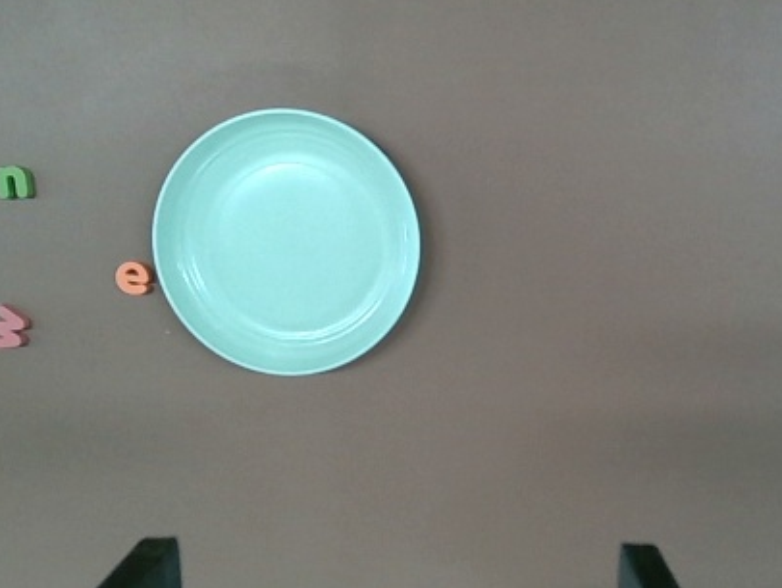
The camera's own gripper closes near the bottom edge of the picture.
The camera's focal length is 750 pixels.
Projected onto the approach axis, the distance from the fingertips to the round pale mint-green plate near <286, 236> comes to 0.419 m.
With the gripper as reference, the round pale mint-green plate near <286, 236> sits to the left.
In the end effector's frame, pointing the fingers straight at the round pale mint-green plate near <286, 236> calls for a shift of 0.116 m left and 0.052 m up.
